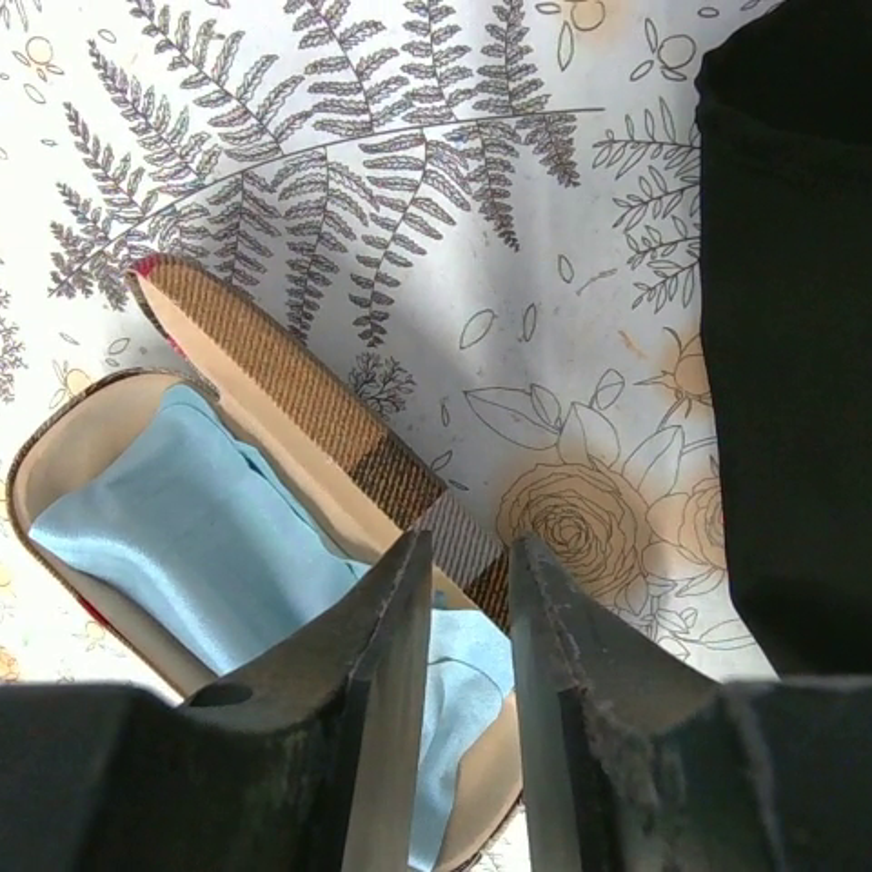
side-to-side offset of the light-blue cloth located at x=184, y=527 from fingertips
Tell me briefly.
=> 0.073 m left to line up with the light-blue cloth.
What's the approach distance from the fingertips to the light-blue cloth? Tell me briefly.
=> 0.031 m ahead.
